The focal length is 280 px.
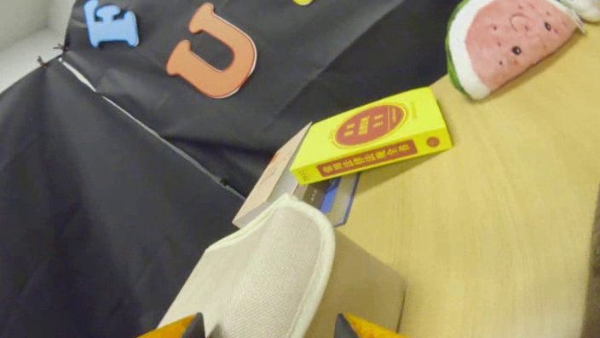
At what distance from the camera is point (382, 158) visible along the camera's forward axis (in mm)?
412

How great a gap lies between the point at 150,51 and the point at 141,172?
55.7cm

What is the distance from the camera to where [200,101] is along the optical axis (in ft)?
3.048

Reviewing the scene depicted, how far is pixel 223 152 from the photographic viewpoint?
1.062m

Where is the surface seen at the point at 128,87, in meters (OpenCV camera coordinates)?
(-0.710, -0.423, 0.949)

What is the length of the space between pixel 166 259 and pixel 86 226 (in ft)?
1.168

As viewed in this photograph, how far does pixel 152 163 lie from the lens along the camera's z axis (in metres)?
1.002

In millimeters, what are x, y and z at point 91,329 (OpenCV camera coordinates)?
(-766, 649, 607)

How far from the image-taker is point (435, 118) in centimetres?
37.6

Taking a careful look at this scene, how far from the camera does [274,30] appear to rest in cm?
69.4

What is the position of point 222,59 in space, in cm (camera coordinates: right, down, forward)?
(-24.3, -41.7, 80.4)

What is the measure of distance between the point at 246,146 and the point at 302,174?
1.828ft

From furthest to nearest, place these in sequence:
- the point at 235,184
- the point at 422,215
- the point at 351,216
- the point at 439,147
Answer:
the point at 235,184 → the point at 351,216 → the point at 439,147 → the point at 422,215

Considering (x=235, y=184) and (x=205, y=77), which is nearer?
(x=205, y=77)

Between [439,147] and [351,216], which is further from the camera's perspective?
[351,216]

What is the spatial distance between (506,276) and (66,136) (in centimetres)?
136.8

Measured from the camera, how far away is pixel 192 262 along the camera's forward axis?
0.928 meters

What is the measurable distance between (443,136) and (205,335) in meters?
0.388

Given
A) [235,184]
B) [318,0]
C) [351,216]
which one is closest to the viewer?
[351,216]

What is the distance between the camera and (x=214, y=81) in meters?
0.866

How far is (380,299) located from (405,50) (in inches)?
26.36

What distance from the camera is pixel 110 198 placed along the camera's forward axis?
0.864 metres

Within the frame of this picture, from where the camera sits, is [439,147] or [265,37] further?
[265,37]
